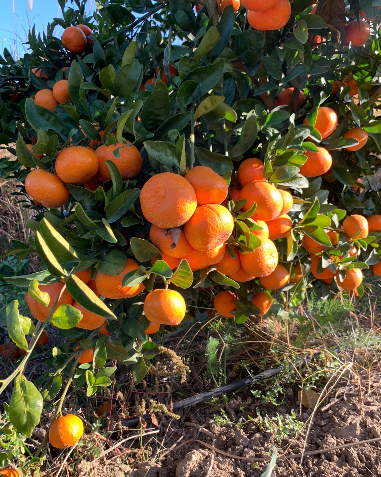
Measured from the camera, the citrus stem seen at [192, 136] is sixty-three centimetres away.
To fit around the green leaf seen at [25, 406], the fingers should spread four centimetres.
Physically, the green leaf seen at [25, 406] is about six centimetres in length.
The estimated width of the black hose seen at [225, 388] is two centimetres.
The longest side of the small green plant seen at [279, 424] is approximately eleven centimetres.
Comparing the small green plant seen at [279, 424] and the green leaf seen at [25, 406], the smaller distance from the camera belongs to the green leaf.
